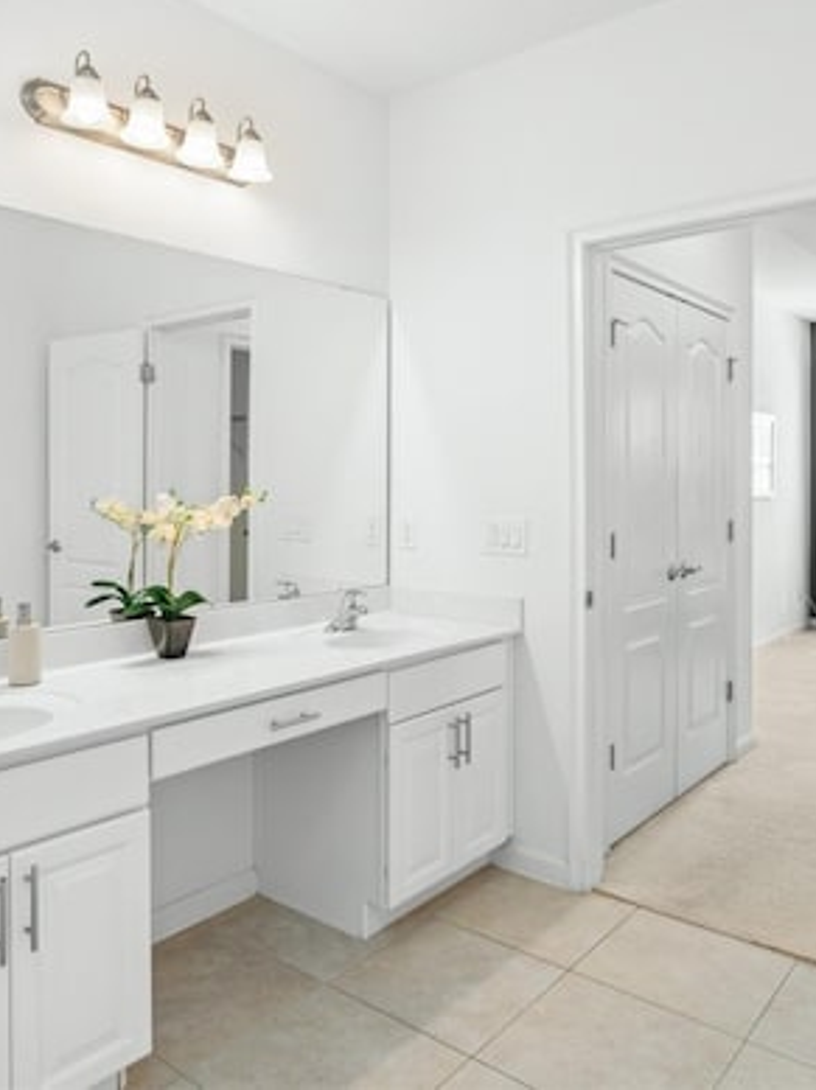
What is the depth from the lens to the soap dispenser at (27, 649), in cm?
204.5
